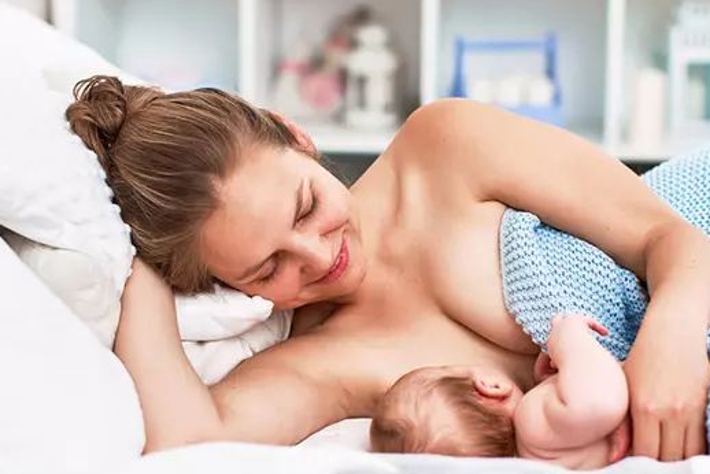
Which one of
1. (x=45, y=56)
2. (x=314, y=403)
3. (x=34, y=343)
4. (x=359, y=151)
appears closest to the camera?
(x=34, y=343)

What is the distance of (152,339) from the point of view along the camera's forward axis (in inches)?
53.0

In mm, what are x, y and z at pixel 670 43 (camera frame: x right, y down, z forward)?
(833, -511, 3322)

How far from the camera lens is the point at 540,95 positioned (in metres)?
3.24

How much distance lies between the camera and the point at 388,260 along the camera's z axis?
1588 millimetres

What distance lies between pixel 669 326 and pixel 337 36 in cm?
230

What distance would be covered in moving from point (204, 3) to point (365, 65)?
584 mm

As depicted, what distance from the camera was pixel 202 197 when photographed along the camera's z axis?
1376mm

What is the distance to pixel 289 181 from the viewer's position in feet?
4.60

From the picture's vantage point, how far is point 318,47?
3.54 m

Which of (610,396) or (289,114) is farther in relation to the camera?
(289,114)

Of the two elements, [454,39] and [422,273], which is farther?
[454,39]

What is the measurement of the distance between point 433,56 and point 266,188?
75.1 inches

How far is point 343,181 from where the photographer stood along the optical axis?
1.70 meters

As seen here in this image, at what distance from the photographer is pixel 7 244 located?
129cm

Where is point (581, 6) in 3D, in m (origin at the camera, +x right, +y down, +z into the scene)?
(0.64, -0.66, 3.58)

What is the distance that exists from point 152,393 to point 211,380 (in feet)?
0.66

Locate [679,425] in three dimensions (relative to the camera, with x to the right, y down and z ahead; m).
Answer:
(0.32, 0.18, 1.23)

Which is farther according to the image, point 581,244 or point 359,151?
point 359,151

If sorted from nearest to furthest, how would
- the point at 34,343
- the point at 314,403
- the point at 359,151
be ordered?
the point at 34,343, the point at 314,403, the point at 359,151

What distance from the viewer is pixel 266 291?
146 centimetres

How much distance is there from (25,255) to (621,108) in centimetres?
259

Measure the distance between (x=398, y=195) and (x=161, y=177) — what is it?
14.2 inches
